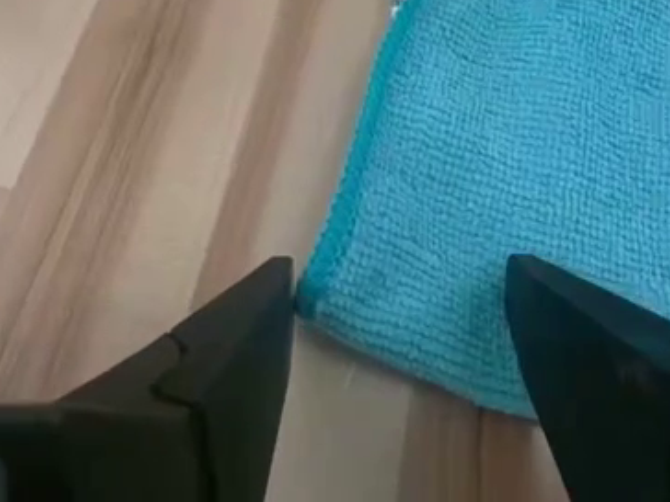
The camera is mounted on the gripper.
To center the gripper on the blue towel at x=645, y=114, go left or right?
right

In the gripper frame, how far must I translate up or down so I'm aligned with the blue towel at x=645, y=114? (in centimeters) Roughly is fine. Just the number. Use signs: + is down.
-2

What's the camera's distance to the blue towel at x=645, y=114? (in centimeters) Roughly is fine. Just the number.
13

